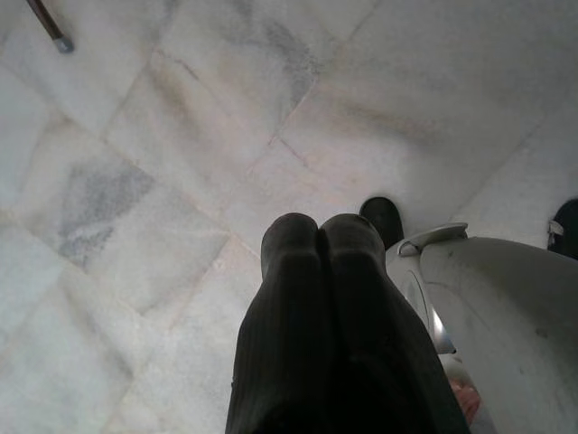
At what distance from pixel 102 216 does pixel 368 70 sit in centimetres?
54.7

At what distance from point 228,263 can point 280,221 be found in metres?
0.565

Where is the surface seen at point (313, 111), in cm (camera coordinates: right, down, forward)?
(3.4, -17.4, 61.8)

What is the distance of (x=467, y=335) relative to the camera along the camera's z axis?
18.8 centimetres

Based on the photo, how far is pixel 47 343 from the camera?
754mm

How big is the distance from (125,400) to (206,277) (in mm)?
315

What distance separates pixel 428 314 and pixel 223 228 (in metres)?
0.438

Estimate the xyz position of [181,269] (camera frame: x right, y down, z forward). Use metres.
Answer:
(-0.205, 0.099, 0.683)

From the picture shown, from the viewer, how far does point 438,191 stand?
600 millimetres

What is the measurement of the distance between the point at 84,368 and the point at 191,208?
16.02 inches

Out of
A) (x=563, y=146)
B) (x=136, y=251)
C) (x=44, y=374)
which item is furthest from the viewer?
(x=44, y=374)

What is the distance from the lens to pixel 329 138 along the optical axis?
0.618 metres

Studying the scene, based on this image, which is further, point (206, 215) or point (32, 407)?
point (32, 407)

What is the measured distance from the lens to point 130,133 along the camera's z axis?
0.674m

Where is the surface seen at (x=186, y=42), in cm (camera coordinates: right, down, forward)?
(-18.5, -30.2, 64.1)

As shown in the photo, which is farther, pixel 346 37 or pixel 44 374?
pixel 44 374

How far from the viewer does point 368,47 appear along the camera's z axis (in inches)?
23.45

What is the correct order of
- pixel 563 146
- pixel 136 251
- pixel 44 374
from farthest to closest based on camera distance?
pixel 44 374, pixel 136 251, pixel 563 146

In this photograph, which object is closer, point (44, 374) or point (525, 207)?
point (525, 207)

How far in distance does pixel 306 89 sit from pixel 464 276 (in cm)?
49.0

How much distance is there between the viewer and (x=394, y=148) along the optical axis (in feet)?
1.981

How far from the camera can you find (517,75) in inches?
22.28

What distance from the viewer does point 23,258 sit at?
0.743 m
